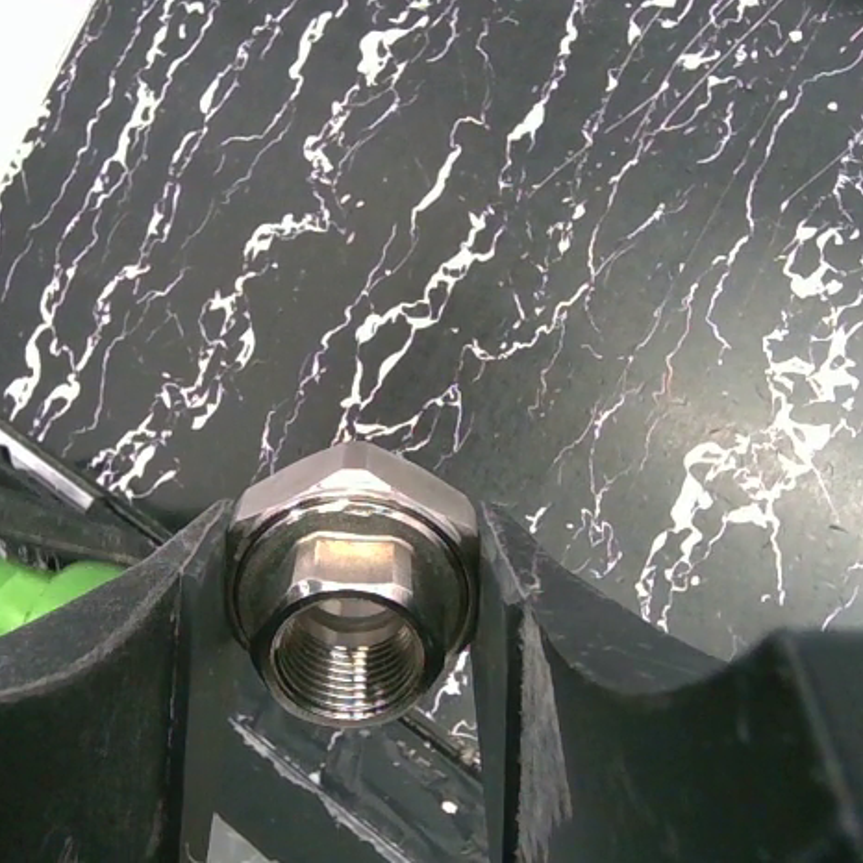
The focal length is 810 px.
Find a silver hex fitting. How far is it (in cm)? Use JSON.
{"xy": [354, 530], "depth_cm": 11.9}
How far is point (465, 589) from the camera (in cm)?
12.6
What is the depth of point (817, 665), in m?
0.04
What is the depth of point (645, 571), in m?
0.44
